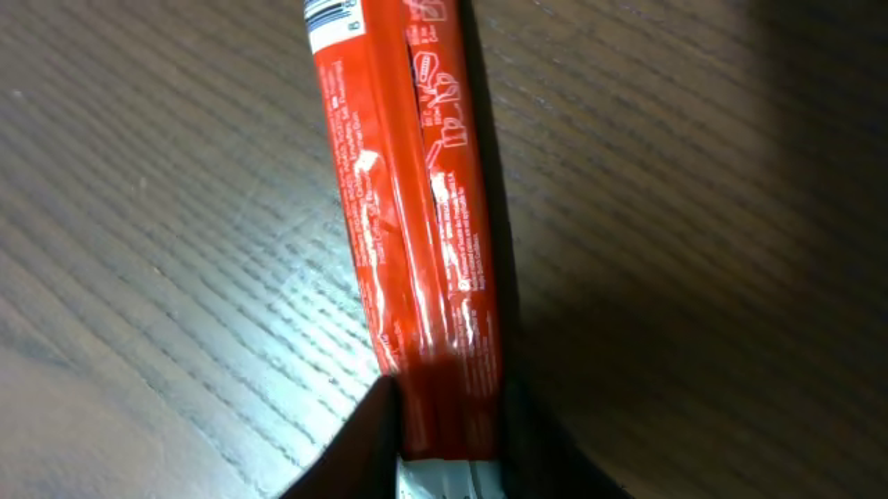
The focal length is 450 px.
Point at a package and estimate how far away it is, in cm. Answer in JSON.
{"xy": [386, 42], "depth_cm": 8.4}
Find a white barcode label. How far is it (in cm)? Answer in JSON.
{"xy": [328, 29], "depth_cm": 8.7}
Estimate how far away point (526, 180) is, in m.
0.091
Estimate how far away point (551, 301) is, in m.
0.093
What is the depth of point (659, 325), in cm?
8.9
